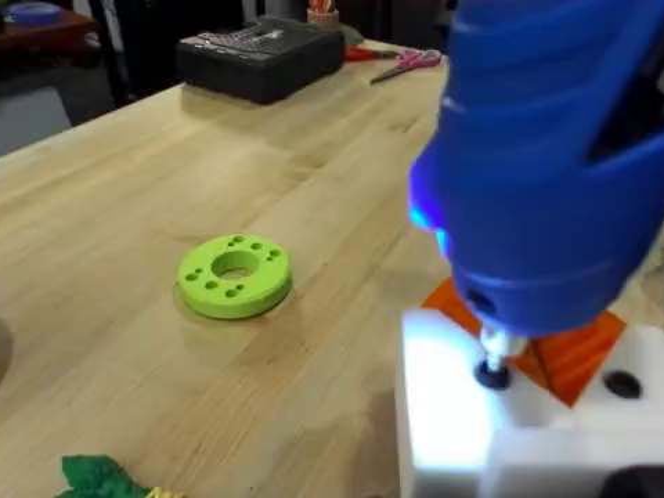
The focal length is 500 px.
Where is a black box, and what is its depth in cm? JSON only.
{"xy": [259, 58], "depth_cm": 70.1}
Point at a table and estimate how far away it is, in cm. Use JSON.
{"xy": [148, 165], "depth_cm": 56.6}
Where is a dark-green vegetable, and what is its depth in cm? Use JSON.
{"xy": [94, 476], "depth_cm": 25.9}
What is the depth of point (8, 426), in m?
0.306
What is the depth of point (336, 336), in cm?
38.0
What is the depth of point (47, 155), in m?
0.569
